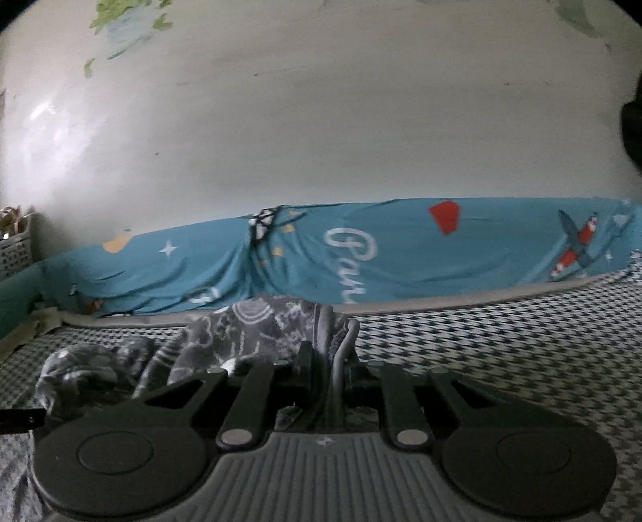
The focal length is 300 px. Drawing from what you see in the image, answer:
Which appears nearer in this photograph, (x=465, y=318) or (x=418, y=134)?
(x=465, y=318)

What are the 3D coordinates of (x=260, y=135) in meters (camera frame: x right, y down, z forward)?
(-0.125, -0.294, 0.547)

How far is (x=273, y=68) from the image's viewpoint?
49.8 centimetres

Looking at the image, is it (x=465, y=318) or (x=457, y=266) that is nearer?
(x=465, y=318)

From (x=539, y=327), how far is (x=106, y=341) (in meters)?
0.737

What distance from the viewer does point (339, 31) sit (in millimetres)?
456

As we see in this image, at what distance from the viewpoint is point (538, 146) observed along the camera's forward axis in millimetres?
482

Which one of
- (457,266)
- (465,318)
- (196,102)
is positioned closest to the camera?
(465,318)

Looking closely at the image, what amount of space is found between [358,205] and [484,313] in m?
0.277

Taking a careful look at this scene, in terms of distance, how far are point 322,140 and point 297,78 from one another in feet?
0.480

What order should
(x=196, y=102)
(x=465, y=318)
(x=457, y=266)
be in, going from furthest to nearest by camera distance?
(x=196, y=102) → (x=457, y=266) → (x=465, y=318)

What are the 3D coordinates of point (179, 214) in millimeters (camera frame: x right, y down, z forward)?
(-320, -149, 608)

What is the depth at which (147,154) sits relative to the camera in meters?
0.573

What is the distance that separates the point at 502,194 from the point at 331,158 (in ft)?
1.194

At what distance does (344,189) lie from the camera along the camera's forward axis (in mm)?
565

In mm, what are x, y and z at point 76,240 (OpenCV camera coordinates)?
(-718, -117, 649)

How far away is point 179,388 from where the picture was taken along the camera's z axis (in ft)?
0.248

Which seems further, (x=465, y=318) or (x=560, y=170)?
(x=560, y=170)

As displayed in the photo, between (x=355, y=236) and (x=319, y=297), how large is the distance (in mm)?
118

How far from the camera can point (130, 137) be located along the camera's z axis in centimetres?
56.1

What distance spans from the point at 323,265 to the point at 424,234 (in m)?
0.179

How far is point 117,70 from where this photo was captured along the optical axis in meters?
0.509

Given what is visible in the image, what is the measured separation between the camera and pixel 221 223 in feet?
1.786
